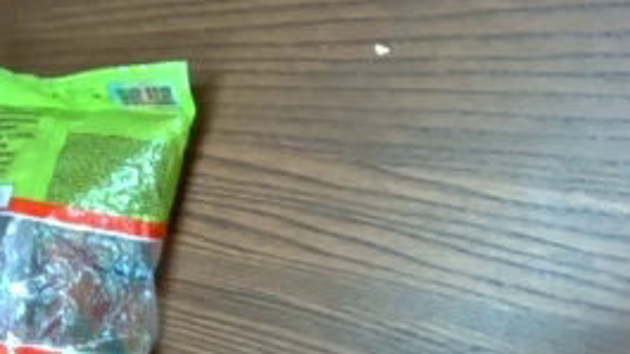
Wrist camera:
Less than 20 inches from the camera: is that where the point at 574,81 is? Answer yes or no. yes
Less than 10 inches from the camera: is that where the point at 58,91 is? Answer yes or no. no
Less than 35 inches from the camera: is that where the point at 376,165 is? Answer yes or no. yes
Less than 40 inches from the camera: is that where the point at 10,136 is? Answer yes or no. yes
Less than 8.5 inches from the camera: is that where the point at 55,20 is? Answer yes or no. no
